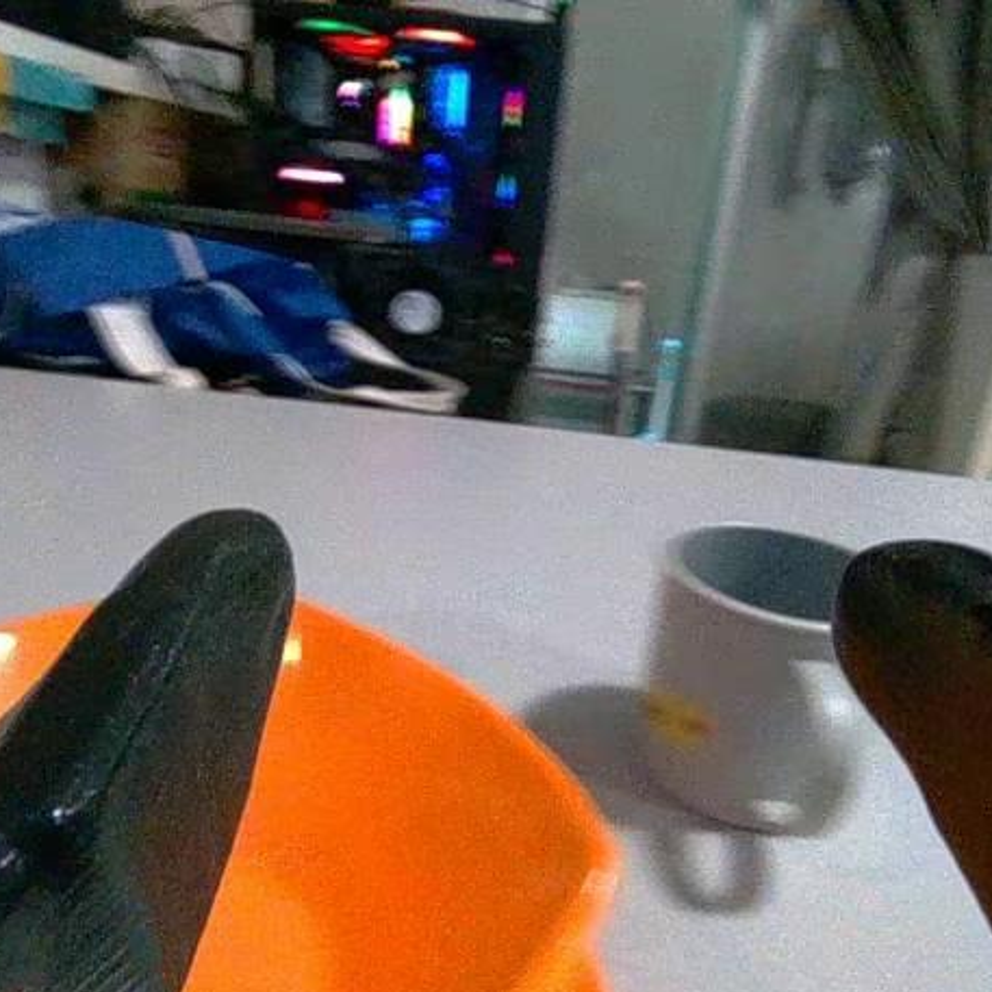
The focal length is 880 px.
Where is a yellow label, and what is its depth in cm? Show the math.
Position in the image: (671, 715)
Edge pixels: (650, 692), (701, 743)
Apparent size = √((701 - 650)² + (743 - 692)²) = 72 px
Real size ≈ 2.4 cm
Distance from the camera = focal length × real size / apparent size = 880 × 2.4 / 72 = 29.3 cm
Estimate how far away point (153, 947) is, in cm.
6.4
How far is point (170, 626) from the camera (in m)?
0.07
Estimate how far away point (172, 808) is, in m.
0.07
